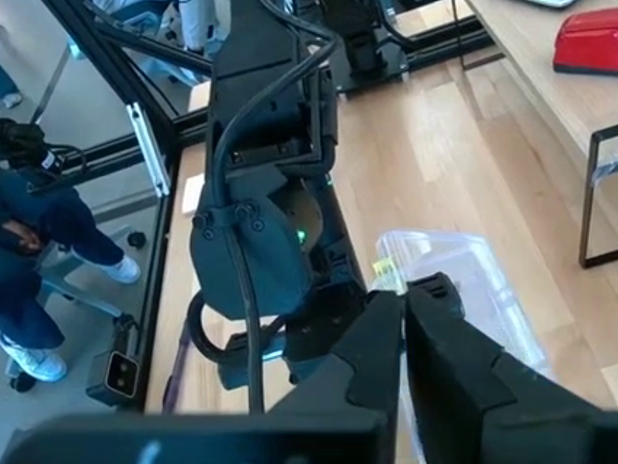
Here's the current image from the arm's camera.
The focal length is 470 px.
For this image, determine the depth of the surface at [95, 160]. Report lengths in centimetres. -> 88.5
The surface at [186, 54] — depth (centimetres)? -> 72.7
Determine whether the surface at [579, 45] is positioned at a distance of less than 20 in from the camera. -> yep
